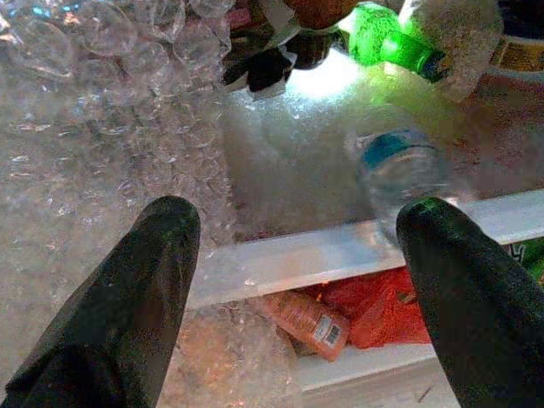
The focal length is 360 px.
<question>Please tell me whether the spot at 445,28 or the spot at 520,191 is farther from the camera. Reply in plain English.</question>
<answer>Of the pair the spot at 445,28 and the spot at 520,191, the one farther out is the spot at 445,28.</answer>
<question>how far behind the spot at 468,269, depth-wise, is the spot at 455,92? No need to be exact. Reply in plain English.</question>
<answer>Seen from the camera, the spot at 455,92 lies further off than the spot at 468,269 by about 0.31 meters.</answer>
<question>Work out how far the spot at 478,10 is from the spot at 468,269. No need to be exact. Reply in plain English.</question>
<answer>Measured point to point, the spot at 478,10 and the spot at 468,269 are 0.40 meters apart.</answer>
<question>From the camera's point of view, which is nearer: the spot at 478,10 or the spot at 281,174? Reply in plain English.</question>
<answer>Between the spot at 281,174 and the spot at 478,10, the nearer to the camera turns out to be the spot at 281,174.</answer>
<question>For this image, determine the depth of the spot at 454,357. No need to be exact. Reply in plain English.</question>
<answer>In this image, the depth of the spot at 454,357 is roughly 0.08 meters.</answer>
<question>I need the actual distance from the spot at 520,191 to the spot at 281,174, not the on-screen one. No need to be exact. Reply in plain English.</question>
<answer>The Euclidean distance from the spot at 520,191 to the spot at 281,174 measures 0.20 meters.</answer>
